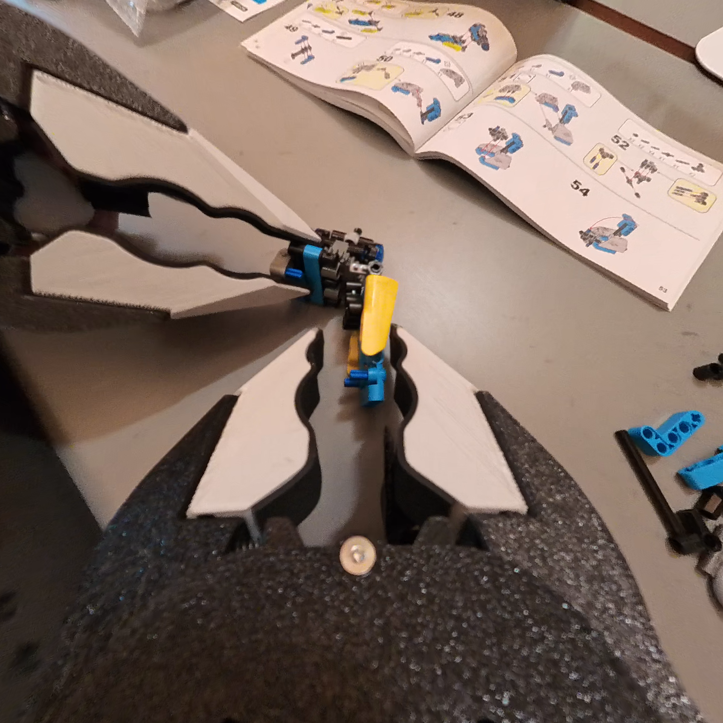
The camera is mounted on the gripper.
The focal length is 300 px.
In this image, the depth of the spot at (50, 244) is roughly ten centimetres.
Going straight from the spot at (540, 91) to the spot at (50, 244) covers twenty-nine centimetres.
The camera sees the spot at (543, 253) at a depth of nineteen centimetres.
